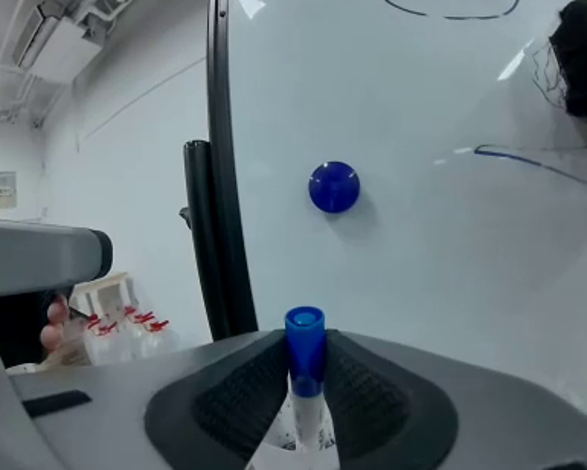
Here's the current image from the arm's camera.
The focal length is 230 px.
**Question:** Depth reading at point (x=93, y=186)? Answer in meters. Answer in a sentence.
**Answer:** Relative to the camera, point (x=93, y=186) sits at a depth of 1.897 m.

**Question:** What is the distance between the camera and point (x=182, y=249)? Answer in meters. Tell me briefly.
**Answer:** From the lens, point (x=182, y=249) is about 1.469 m away.

**Question:** In this picture, how far from the camera is point (x=359, y=162)? Answer in meters. Answer in a sentence.
**Answer:** Seen from the camera, point (x=359, y=162) lies at a depth of 0.125 m.

**Question:** Point (x=488, y=330) — depth? Answer in meters. Tell me briefly.
**Answer:** The distance between the lens and point (x=488, y=330) is 0.109 m.

**Question:** Distance of point (x=186, y=275) from the lens? Answer in meters. Tell me briefly.
**Answer:** Point (x=186, y=275) has a depth from the camera of 1.485 m.

**Question:** What distance separates point (x=311, y=260) from the camera? Answer in meters. Tell me briefly.
**Answer:** The depth at point (x=311, y=260) is 0.145 m.

**Question:** I want to know how far point (x=458, y=58) is from the camera. Answer in meters. Answer in a sentence.
**Answer:** Seen from the camera, point (x=458, y=58) lies at a depth of 0.092 m.

